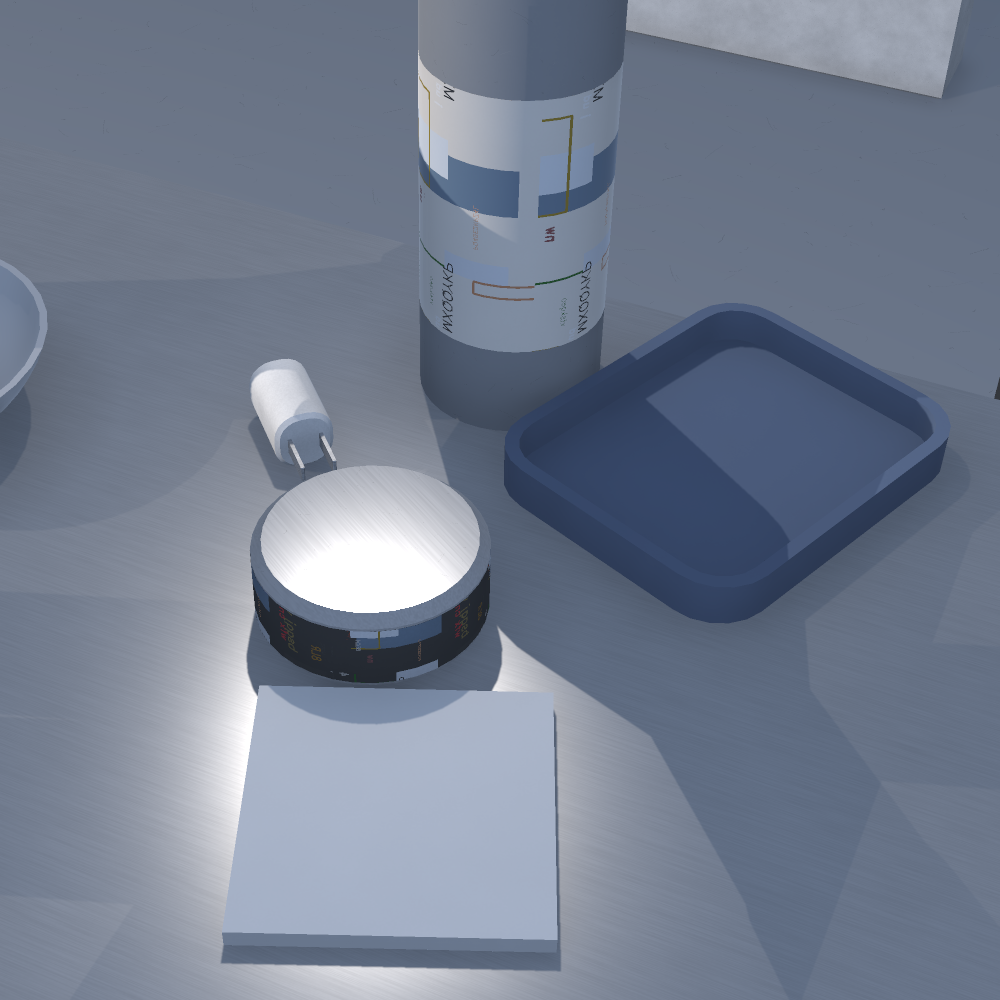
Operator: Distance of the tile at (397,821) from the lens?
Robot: Maybe 57.0cm.
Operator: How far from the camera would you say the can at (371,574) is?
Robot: Approximately 61.4cm.
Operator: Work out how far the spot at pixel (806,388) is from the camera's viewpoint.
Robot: About 75.3cm.
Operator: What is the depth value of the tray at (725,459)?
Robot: 71.6cm from the camera.
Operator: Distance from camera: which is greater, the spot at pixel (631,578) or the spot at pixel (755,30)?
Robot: The spot at pixel (755,30), it's more distant.
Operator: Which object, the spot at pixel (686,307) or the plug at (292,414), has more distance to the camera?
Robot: the spot at pixel (686,307)
